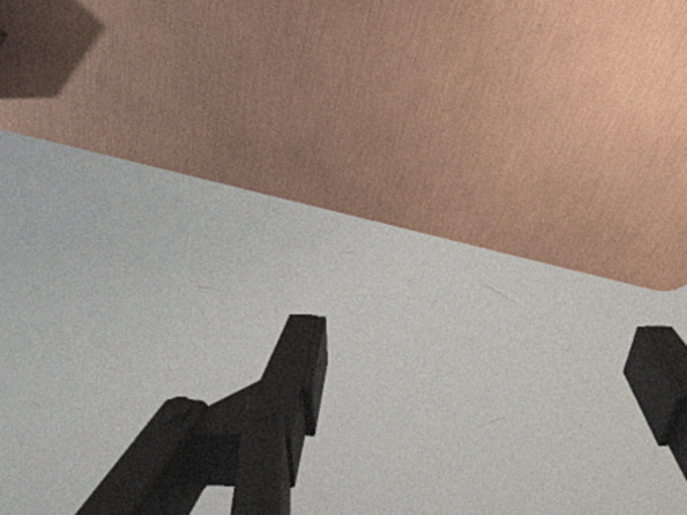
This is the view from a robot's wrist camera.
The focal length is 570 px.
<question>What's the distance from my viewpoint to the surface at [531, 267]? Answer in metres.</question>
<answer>0.267 m</answer>
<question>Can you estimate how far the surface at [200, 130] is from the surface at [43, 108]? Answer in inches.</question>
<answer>2.5 in</answer>
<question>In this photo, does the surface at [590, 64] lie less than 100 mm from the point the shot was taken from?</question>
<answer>No</answer>
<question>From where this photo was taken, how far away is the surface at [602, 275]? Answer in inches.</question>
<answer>10.4 in</answer>
